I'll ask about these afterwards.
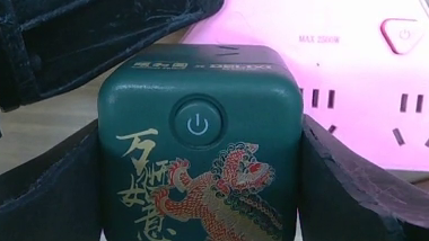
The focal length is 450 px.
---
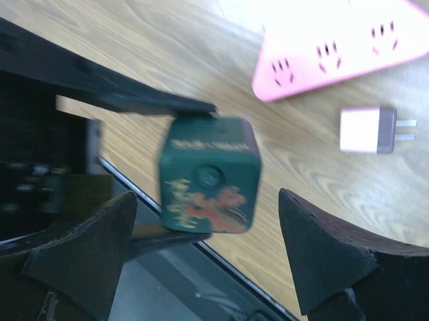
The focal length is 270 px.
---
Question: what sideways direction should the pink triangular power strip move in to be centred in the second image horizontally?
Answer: Left

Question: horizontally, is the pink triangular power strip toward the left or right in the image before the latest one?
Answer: Right

